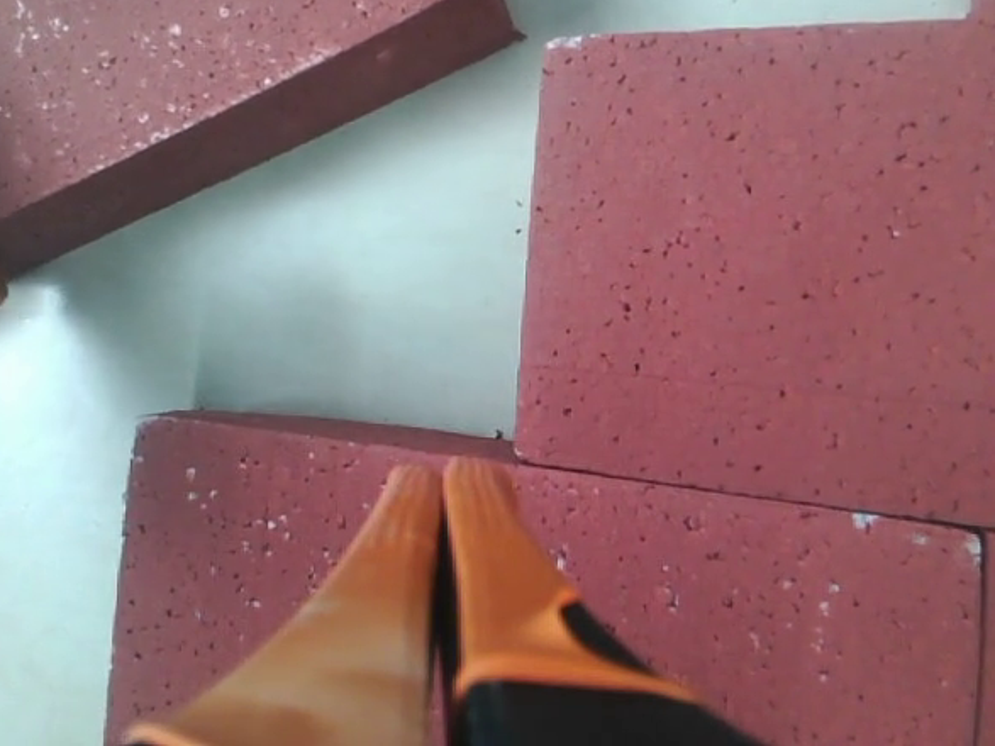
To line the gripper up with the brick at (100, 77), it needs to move 115 millimeters to the left.
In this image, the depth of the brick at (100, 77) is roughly 284 millimeters.
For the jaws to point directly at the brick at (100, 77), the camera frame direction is up.
